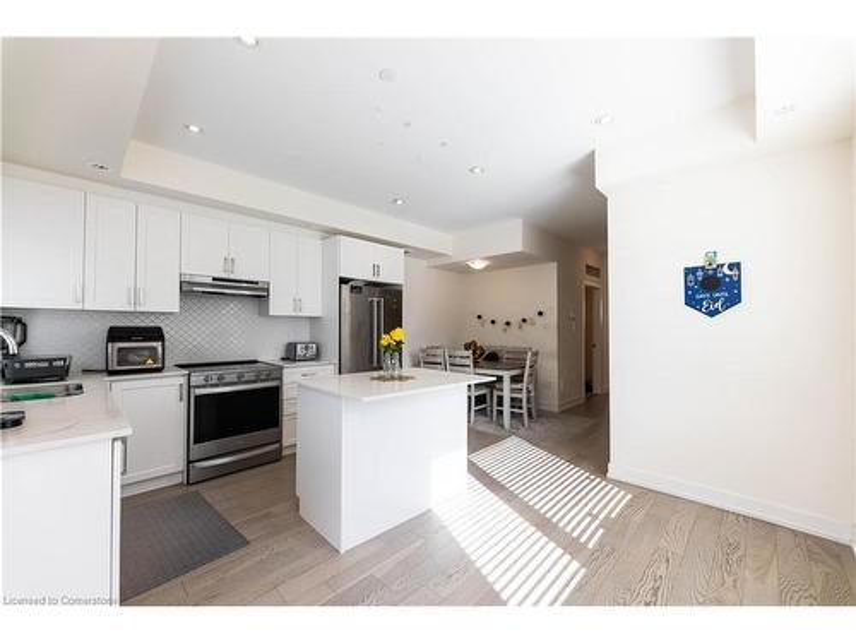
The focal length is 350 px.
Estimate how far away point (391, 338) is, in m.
2.34
